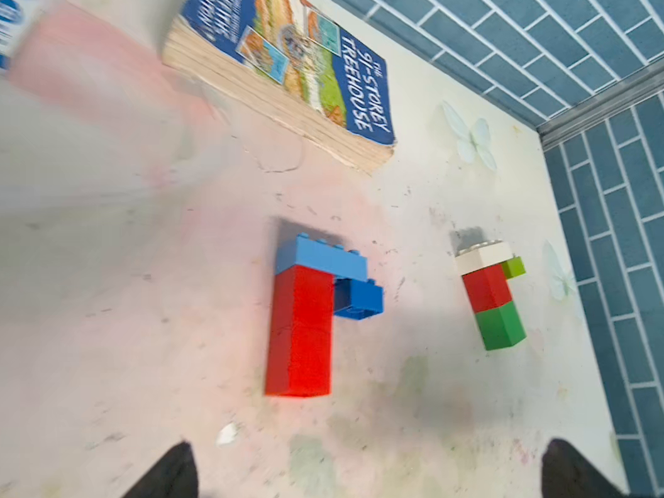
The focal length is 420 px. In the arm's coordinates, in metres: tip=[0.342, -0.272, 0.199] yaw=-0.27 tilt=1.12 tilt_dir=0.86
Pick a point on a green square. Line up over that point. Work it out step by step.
Green square: at (502, 331)
Going straight down, the gripper lands at: (129, 447)
Offset right in the picture ≈ 0.312 m
Offset up in the picture ≈ 0.095 m
Picture right, in the arm's axes = (cos(yaw), sin(yaw)) = (cos(-0.27), sin(-0.27)) = (0.964, -0.267)
Picture up, in the arm's axes = (-sin(yaw), cos(yaw)) = (0.267, 0.964)
Move = offset right × picture right + offset up × picture up = 0.312 × (0.964, -0.267) + 0.095 × (0.267, 0.964) = (0.326, 0.008) m
Target = tip + move = (0.342, -0.272) + (0.326, 0.008) = (0.668, -0.264) m
Length of the move = √(0.326² + 0.008²) = 0.326 m
Lined up before moving (within 0.02 m)? 0.326 ≥ 0.02, so no
